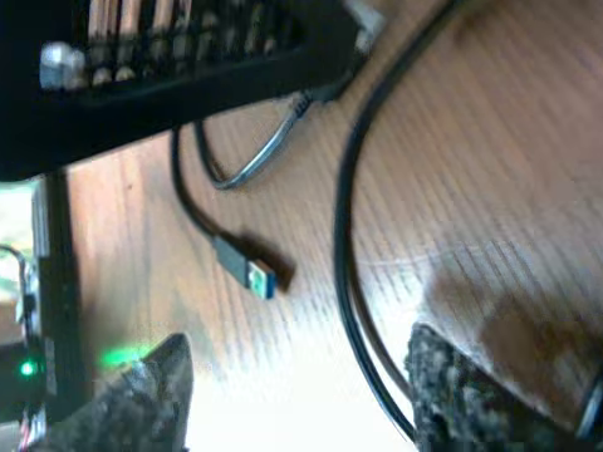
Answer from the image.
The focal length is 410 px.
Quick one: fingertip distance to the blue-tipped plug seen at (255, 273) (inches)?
2.6 in
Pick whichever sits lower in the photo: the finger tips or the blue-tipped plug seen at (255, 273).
the finger tips
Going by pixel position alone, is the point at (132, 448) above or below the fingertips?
below
